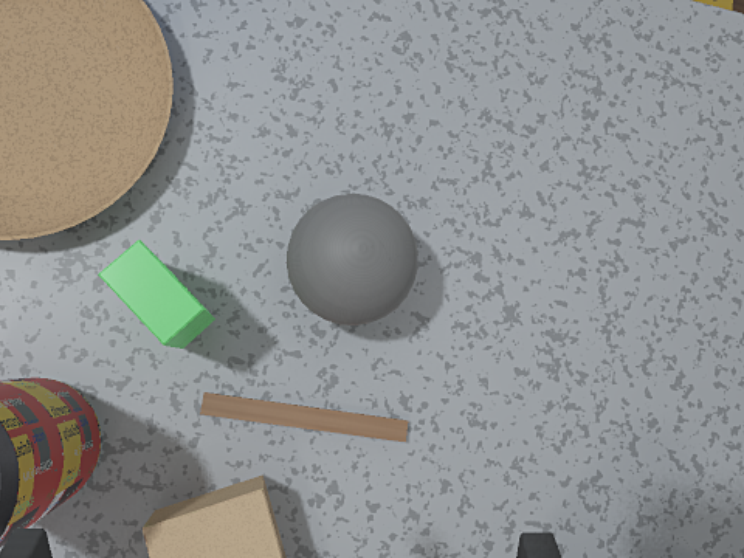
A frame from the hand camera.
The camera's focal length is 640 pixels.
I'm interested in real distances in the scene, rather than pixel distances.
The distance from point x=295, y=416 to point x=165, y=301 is 0.103 meters.
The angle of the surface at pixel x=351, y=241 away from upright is 80 deg.
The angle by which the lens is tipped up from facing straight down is 12 deg.
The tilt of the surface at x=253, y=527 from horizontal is 0 deg.
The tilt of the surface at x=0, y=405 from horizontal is 90 deg.
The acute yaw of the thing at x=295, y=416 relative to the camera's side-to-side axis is 8 deg.
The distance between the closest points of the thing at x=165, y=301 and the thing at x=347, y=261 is 0.042 meters.
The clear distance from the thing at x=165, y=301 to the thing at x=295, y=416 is 0.026 meters.
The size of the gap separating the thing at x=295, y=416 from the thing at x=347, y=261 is 0.049 meters.
